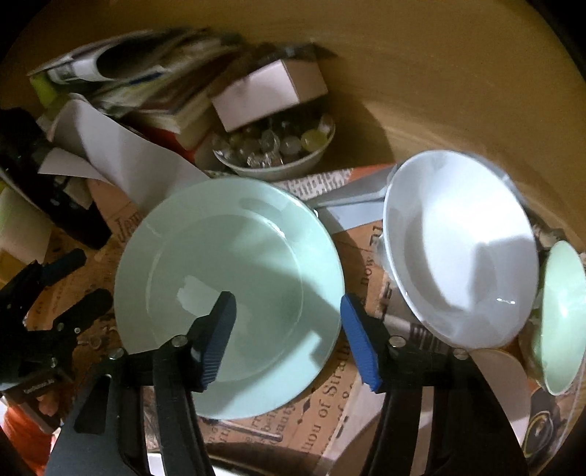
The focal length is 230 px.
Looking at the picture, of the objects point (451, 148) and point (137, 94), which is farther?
point (451, 148)

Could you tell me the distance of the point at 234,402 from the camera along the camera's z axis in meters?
0.118

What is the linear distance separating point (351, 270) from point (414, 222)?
0.067 m

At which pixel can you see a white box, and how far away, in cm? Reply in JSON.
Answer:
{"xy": [271, 92], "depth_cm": 12.7}

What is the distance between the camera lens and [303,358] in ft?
0.417

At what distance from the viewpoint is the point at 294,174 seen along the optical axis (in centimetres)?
16.5

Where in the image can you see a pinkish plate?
(502, 388)

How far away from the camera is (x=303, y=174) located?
0.168m

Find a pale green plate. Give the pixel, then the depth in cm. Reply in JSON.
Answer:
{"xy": [234, 271], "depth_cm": 16.5}

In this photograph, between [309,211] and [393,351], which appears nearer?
[393,351]

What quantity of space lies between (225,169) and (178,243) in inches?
3.05

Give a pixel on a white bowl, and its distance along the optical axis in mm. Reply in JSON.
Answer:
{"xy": [462, 249], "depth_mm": 150}

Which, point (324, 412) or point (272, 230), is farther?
point (272, 230)

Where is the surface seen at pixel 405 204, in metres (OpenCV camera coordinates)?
(0.085, -0.027, 0.146)

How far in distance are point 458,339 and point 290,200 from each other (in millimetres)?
147

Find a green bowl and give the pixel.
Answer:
(560, 319)

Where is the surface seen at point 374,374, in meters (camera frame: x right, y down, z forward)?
(0.029, 0.044, 0.061)

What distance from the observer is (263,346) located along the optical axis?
14.0 cm

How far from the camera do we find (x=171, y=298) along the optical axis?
160 mm

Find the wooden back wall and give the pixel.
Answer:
[440, 73]

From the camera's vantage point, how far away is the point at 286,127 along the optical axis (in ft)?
0.523

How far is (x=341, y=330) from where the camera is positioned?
0.140 metres

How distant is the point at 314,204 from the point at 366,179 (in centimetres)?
4.5
